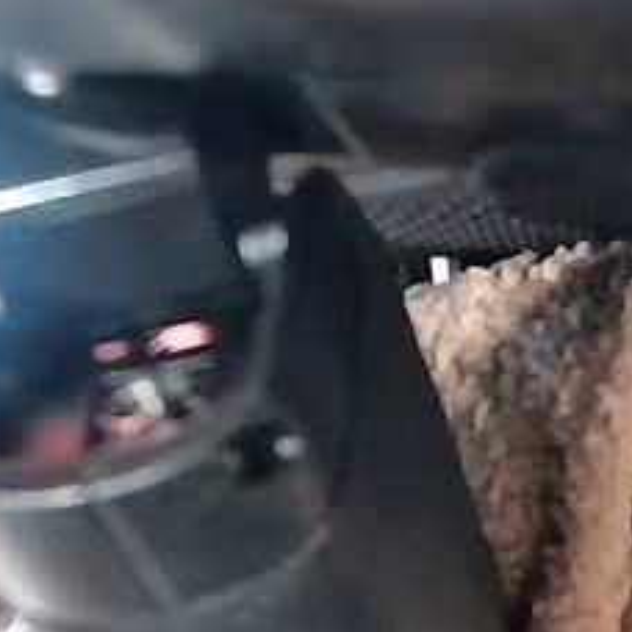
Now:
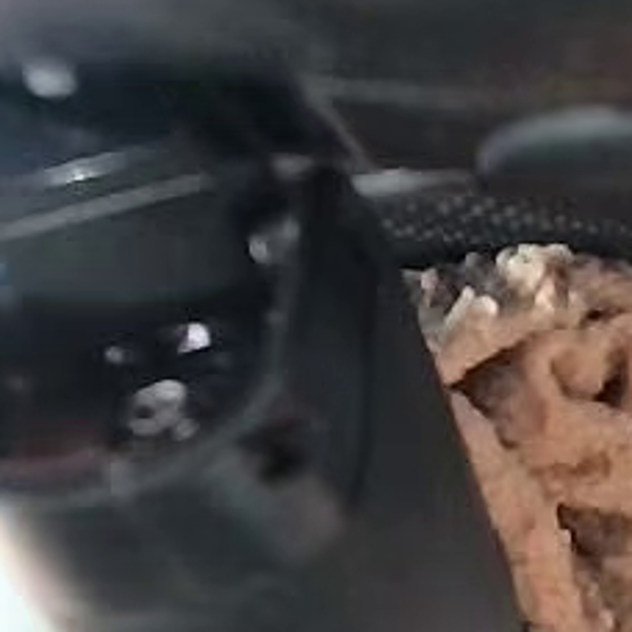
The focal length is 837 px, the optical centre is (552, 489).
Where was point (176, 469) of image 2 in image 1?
on the gripper
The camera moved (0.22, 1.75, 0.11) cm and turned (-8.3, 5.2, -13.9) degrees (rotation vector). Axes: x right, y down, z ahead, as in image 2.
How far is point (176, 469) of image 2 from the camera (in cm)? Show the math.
Same point in image 1: it moves with the camera, so can't triangulate
Depth by eye: about 6.4 cm
